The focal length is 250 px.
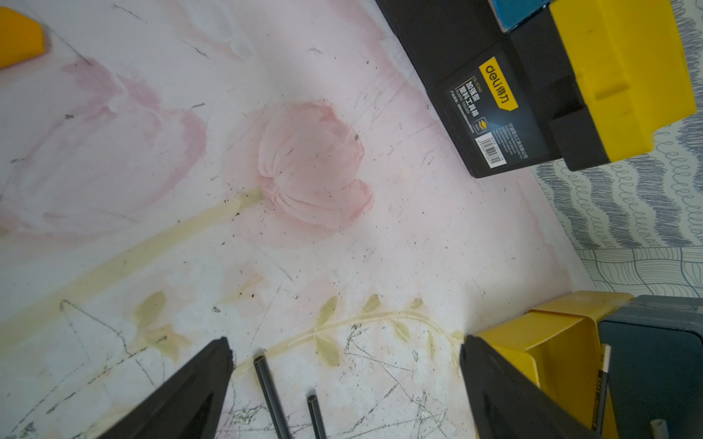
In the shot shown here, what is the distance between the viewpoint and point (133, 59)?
0.510 ft

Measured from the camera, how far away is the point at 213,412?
0.279ft

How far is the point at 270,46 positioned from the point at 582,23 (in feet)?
0.799

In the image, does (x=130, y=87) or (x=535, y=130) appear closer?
(x=130, y=87)

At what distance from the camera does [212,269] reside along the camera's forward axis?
16.1 centimetres

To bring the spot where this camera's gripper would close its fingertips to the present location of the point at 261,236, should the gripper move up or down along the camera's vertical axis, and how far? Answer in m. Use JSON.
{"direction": "up", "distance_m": 0.035}

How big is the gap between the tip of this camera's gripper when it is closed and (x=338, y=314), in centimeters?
11.1

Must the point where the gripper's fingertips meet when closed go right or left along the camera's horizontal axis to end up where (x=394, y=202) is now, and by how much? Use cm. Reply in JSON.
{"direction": "right", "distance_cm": 4.9}

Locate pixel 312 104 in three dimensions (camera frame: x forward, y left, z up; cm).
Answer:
(22.1, 3.0, 9.1)

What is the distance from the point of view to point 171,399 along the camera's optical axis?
6.6 centimetres

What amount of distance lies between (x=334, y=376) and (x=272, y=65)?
0.792ft

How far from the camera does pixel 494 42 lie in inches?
9.27

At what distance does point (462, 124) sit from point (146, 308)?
13.30 inches

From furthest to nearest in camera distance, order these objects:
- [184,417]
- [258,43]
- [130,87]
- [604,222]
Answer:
[604,222] → [258,43] → [130,87] → [184,417]

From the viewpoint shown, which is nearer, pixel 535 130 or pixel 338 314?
pixel 338 314

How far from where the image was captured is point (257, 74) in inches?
7.79

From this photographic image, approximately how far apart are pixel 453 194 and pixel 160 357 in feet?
1.024

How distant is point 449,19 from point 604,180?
41.1 centimetres

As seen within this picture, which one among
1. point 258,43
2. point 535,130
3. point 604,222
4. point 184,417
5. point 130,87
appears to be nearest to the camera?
point 184,417

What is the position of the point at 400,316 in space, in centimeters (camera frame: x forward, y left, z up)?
(23.7, -5.2, -9.2)

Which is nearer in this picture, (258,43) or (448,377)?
(258,43)

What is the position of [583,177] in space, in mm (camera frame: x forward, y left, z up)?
(445, -429, 61)

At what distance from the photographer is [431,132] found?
0.307m

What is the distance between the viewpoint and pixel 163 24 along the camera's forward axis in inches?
6.60

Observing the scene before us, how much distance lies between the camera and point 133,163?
0.147 meters

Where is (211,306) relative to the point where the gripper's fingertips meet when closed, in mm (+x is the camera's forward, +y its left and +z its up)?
(62, 86, -5)

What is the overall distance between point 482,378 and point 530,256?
400mm
